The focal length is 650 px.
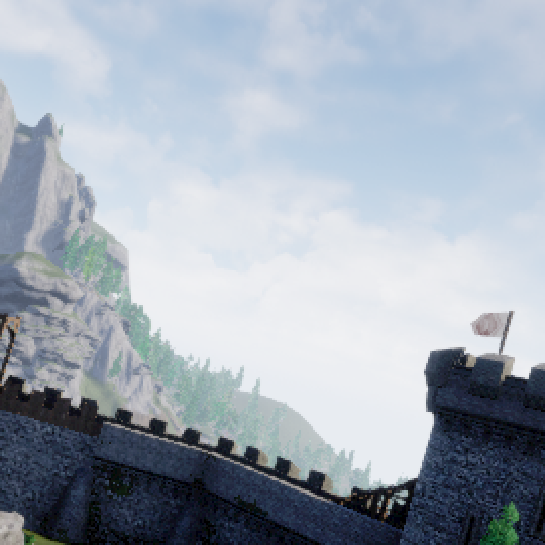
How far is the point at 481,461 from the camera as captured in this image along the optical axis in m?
32.4

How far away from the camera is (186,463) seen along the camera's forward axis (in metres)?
45.6

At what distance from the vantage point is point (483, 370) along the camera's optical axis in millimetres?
32884

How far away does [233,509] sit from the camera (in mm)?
43764

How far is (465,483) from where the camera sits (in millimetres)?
32474

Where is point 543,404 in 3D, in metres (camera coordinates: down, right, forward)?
(6.34, 12.26, 30.99)

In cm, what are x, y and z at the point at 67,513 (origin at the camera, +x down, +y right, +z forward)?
(1737, -1472, 4294)

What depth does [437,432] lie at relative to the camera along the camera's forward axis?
34.1m

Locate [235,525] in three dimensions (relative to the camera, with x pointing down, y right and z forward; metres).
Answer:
(17.87, -2.71, 43.24)

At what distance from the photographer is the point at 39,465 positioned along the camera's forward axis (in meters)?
44.4

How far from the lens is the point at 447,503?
32.6 metres

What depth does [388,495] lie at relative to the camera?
131 ft
